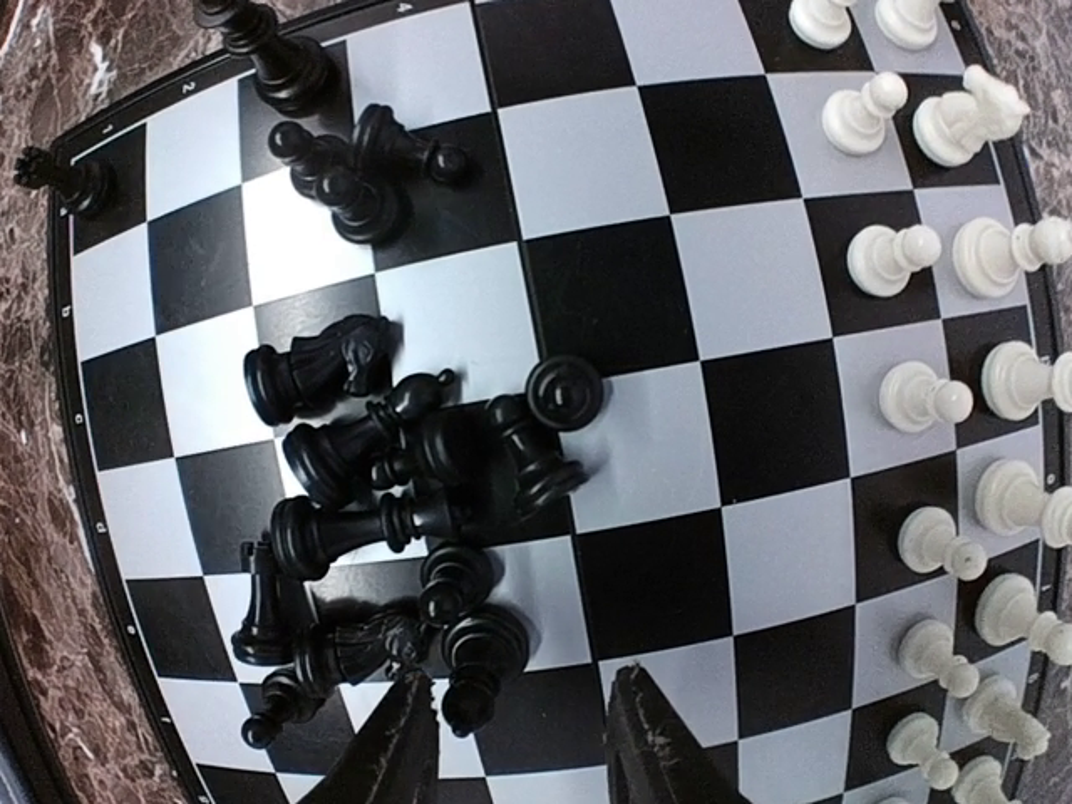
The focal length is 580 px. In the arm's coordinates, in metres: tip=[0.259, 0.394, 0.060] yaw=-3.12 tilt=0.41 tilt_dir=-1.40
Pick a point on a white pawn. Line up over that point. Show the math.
White pawn: pixel (855, 113)
Where the gripper would land: (530, 636)
Gap right in the picture ≈ 0.072 m
Gap up in the picture ≈ 0.114 m
Picture right, in the arm's axes = (cos(yaw), sin(yaw)) = (cos(-3.12), sin(-3.12)) = (-1.000, -0.022)
Picture up, in the arm's axes = (-sin(yaw), cos(yaw)) = (0.022, -1.000)
Move = gap right × picture right + gap up × picture up = 0.072 × (-1.000, -0.022) + 0.114 × (0.022, -1.000) = (-0.069, -0.116) m
Target = tip + move = (0.259, 0.394) + (-0.069, -0.116) = (0.190, 0.278) m
Length of the move = √((-0.069)² + (-0.116)²) = 0.135 m
Lined up already (within 0.02 m)? 0.135 ≥ 0.02, so no
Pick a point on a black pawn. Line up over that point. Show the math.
Black pawn: pixel (486, 649)
Where the gripper would land: (530, 636)
Gap right in the picture ≈ -0.009 m
Gap up in the picture ≈ 0.000 m
Picture right, in the arm's axes = (cos(yaw), sin(yaw)) = (cos(-3.12), sin(-3.12)) = (-1.000, -0.022)
Picture up, in the arm's axes = (-sin(yaw), cos(yaw)) = (0.022, -1.000)
Move = gap right × picture right + gap up × picture up = -0.009 × (-1.000, -0.022) + 0.000 × (0.022, -1.000) = (0.009, 0.000) m
Target = tip + move = (0.259, 0.394) + (0.009, 0.000) = (0.268, 0.394) m
Length of the move = √(0.009² + 0.000²) = 0.009 m
Lined up already (within 0.02 m)? 0.009 < 0.02, so yes
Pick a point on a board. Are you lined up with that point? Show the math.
Board: pixel (657, 218)
Where the gripper would land: (530, 636)
Gap right in the picture ≈ 0.027 m
Gap up in the picture ≈ 0.089 m
Picture right, in the arm's axes = (cos(yaw), sin(yaw)) = (cos(-3.12), sin(-3.12)) = (-1.000, -0.022)
Picture up, in the arm's axes = (-sin(yaw), cos(yaw)) = (0.022, -1.000)
Move = gap right × picture right + gap up × picture up = 0.027 × (-1.000, -0.022) + 0.089 × (0.022, -1.000) = (-0.025, -0.090) m
Target = tip + move = (0.259, 0.394) + (-0.025, -0.090) = (0.234, 0.304) m
Length of the move = √((-0.025)² + (-0.090)²) = 0.093 m
Lined up (within 0.02 m)? 0.093 ≥ 0.02, so no
